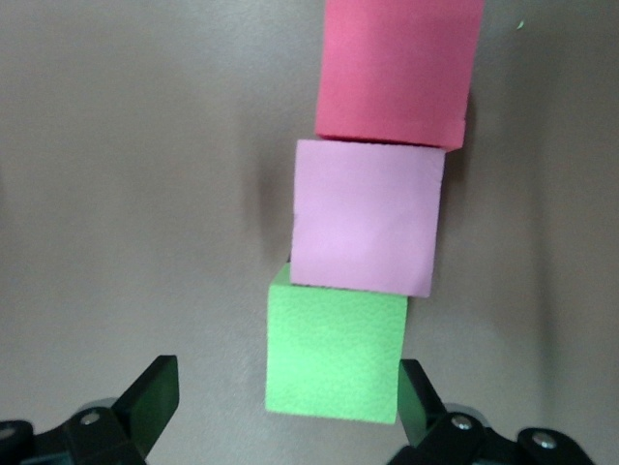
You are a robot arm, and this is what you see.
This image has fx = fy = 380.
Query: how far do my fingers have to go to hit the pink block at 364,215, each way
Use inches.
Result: 1.3 in to the right, then 2.8 in up, then 0.0 in back
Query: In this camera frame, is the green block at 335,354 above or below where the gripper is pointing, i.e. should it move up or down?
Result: Up
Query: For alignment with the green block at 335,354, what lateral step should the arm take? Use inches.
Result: 0.8 in to the right
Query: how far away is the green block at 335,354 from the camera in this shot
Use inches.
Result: 6.5 in
